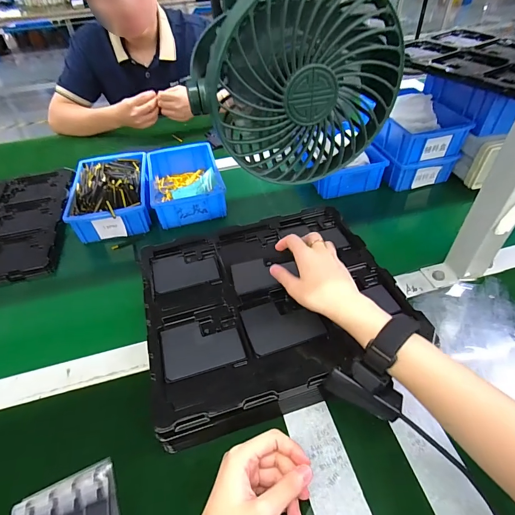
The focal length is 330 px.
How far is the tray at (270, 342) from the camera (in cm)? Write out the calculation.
Edge pixels: (152, 424), (433, 325)
Physical size ≈ 40.9 cm
Apparent size = √((433 − 152)² + (424 − 325)²) = 298 px
Distance = focal length × physical size / apparent size = 330 × 40.9 / 298 = 45.3 cm
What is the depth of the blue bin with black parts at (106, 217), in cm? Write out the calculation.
Edge pixels: (107, 155), (107, 239)
Physical size ≈ 16.6 cm
Apparent size = 239 − 155 = 84 px
Distance = focal length × physical size / apparent size = 330 × 16.6 / 84 = 65.2 cm
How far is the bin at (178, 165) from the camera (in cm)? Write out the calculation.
Edge pixels: (177, 146), (194, 223)
Physical size ≈ 15.9 cm
Apparent size = √((194 − 177)² + (223 − 146)²) = 79 px
Distance = focal length × physical size / apparent size = 330 × 15.9 / 79 = 66.4 cm
